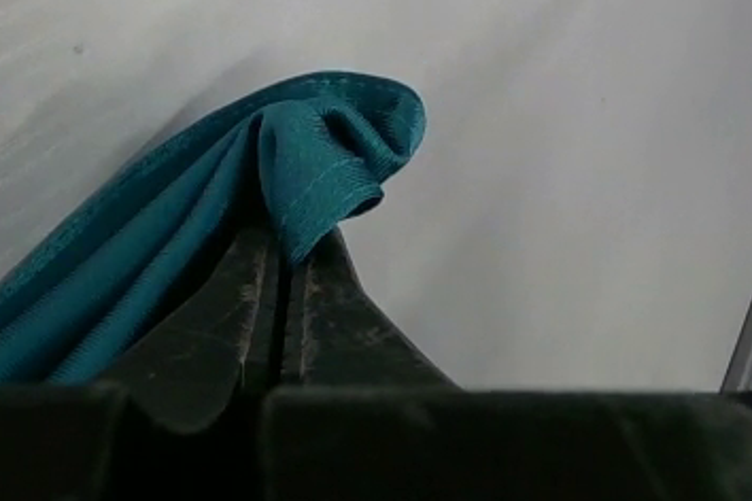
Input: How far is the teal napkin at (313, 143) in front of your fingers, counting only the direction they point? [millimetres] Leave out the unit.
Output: 6
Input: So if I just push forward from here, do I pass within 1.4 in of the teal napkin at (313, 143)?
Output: Yes
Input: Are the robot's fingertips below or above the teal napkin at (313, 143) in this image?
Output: Below
